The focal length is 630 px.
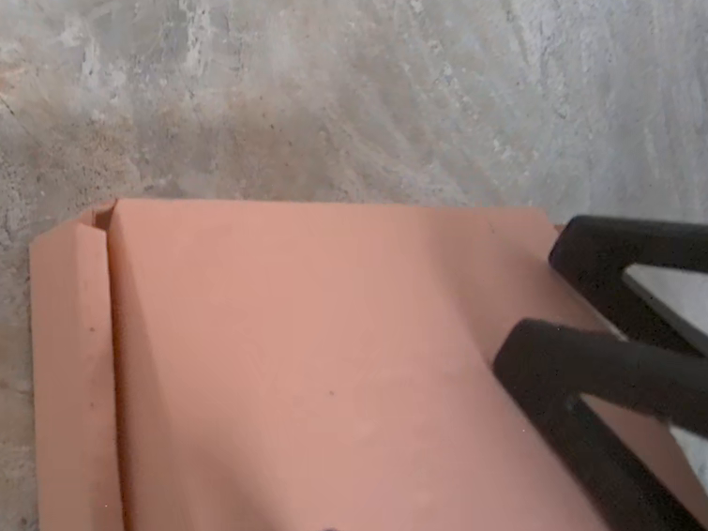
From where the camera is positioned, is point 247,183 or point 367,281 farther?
point 247,183

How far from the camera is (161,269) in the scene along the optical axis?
0.382ft

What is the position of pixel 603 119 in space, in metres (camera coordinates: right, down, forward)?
(0.103, -0.062, 0.338)

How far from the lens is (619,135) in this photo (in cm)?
34.6

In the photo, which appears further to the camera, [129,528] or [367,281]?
[367,281]

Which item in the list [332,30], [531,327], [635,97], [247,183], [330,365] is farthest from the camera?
[635,97]

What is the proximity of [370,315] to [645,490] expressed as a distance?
5.9 centimetres

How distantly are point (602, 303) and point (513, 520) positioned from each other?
2.84 inches

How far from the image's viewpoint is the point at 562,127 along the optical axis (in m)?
0.314

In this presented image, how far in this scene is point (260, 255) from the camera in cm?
13.5

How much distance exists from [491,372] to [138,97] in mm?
108

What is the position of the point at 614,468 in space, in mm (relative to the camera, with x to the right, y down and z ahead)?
(47, 37, 158)

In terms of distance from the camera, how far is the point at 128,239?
114mm

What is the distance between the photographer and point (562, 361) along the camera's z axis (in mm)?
155

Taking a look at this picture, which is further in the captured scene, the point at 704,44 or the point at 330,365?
the point at 704,44

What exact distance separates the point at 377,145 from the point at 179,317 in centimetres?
13.4

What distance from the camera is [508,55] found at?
29.2 cm

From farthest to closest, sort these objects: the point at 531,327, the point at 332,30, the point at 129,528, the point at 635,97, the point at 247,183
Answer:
the point at 635,97 > the point at 332,30 > the point at 247,183 > the point at 531,327 > the point at 129,528

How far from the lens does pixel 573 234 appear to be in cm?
19.3

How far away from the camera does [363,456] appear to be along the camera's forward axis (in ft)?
0.422

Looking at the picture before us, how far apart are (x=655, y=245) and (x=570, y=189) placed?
0.131 metres

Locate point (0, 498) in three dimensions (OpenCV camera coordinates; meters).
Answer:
(-0.079, 0.052, 0.133)

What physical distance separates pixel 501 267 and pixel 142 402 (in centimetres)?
10.9
